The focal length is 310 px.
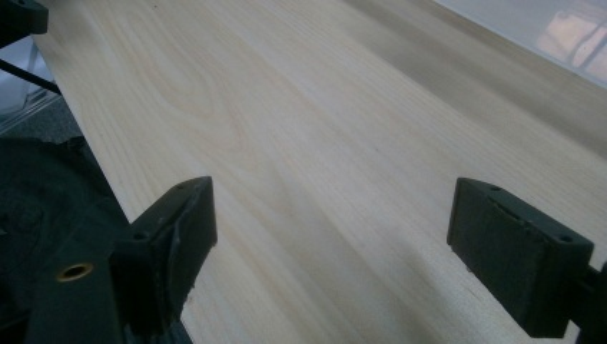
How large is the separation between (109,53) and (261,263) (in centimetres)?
17.8

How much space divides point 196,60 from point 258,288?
0.142m

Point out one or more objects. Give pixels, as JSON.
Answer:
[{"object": "clear box", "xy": [566, 36]}]

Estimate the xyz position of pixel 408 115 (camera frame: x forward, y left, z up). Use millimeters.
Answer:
(156, -53, 28)

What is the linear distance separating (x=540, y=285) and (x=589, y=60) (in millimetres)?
156

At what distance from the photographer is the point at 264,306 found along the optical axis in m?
0.125

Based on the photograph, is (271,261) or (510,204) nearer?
(510,204)

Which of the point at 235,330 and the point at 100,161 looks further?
the point at 100,161

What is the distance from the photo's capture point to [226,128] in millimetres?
166

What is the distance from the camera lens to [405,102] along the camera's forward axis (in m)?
0.160

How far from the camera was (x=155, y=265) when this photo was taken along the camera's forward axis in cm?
6.4

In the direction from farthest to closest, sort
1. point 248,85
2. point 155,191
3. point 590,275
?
point 248,85, point 155,191, point 590,275

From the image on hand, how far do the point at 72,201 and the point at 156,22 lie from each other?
15.2 centimetres

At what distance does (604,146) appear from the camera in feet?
0.451

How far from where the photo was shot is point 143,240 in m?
0.063

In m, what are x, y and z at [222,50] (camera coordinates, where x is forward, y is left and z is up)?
(0.194, 0.050, 0.075)

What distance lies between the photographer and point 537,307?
0.219ft

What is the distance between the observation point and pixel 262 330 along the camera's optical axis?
0.121 metres
